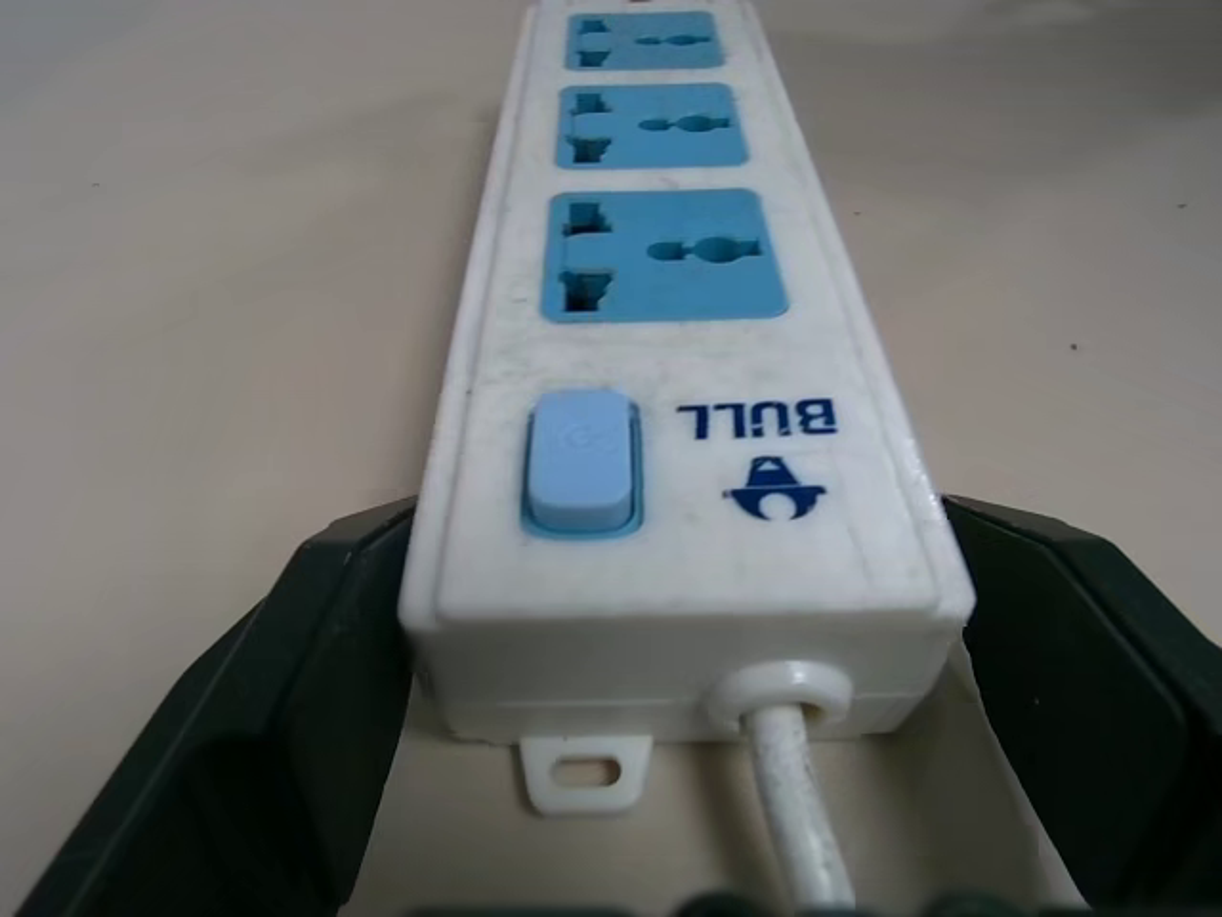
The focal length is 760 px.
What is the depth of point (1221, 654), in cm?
6.2
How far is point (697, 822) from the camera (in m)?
0.09
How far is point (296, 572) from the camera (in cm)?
7.2
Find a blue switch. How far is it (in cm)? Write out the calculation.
Position in the image: (583, 488)
Opposite edges: (527, 463), (636, 463)
Size in pixels = 636 - 527 = 109 px
Real size: about 1.1 cm
Depth = focal length * real size / size in pixels = 760 * 1.1 / 109 = 7.7 cm
